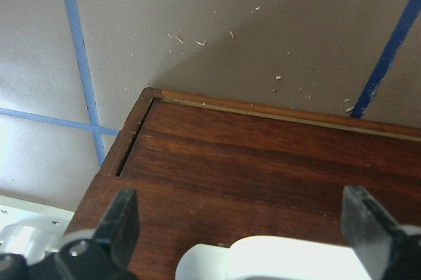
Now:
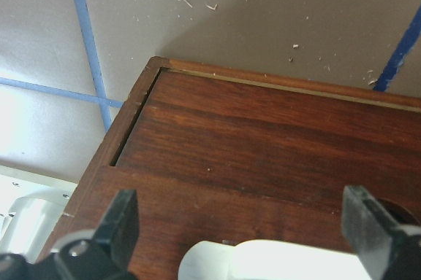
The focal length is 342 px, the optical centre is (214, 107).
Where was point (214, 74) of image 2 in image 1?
[204, 103]
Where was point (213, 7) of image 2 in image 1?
[203, 43]
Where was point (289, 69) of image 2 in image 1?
[273, 98]
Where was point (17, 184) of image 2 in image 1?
[5, 212]
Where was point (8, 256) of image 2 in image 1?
on the gripper
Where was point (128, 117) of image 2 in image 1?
[123, 146]
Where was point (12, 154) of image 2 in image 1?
[2, 181]
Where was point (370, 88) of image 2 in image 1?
[347, 115]
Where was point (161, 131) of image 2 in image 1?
[155, 159]
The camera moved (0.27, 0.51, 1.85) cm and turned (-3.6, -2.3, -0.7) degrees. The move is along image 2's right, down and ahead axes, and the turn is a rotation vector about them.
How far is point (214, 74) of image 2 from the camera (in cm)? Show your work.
Same point in image 1: (204, 103)
Lens distortion: small
Without the rotation = (204, 103) rotated by (3.6, 2.3, 0.7) degrees = (218, 81)
Disparity in y = 81 - 74 = 7 px, too small to triangulate
Depth by eye ≈ 26.8 cm
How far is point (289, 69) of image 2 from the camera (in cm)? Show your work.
Same point in image 1: (273, 98)
Lens distortion: small
Without the rotation = (273, 98) rotated by (3.6, 2.3, 0.7) degrees = (288, 77)
Disparity in y = 77 - 69 = 8 px, too small to triangulate
Depth by eye ≈ 26.9 cm
